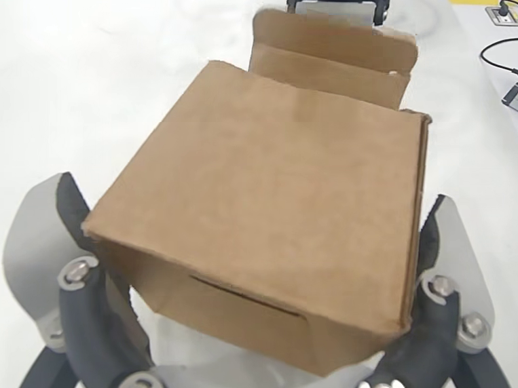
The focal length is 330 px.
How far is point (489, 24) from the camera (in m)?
1.240
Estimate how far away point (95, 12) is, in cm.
28.3
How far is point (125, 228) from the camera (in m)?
0.085
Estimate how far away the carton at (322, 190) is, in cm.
10.1
